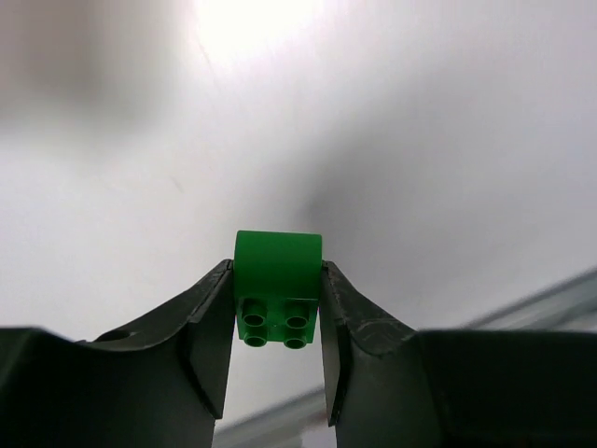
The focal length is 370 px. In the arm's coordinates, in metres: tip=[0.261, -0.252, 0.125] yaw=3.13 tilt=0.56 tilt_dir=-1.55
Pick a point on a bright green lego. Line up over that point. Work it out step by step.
Bright green lego: at (278, 280)
Where the gripper would land: (278, 268)
Gap right in the picture ≈ 0.001 m
Gap up in the picture ≈ 0.002 m
Picture right, in the arm's axes = (cos(yaw), sin(yaw)) = (cos(3.13), sin(3.13)) = (-1.000, 0.012)
Picture up, in the arm's axes = (-sin(yaw), cos(yaw)) = (-0.012, -1.000)
Move = gap right × picture right + gap up × picture up = 0.001 × (-1.000, 0.012) + 0.002 × (-0.012, -1.000) = (-0.001, -0.002) m
Goal = tip + move = (0.261, -0.252) + (-0.001, -0.002) = (0.260, -0.254) m
Length of the move = √((-0.001)² + (-0.002)²) = 0.002 m
Lined up already (within 0.02 m)? 0.002 < 0.02, so yes
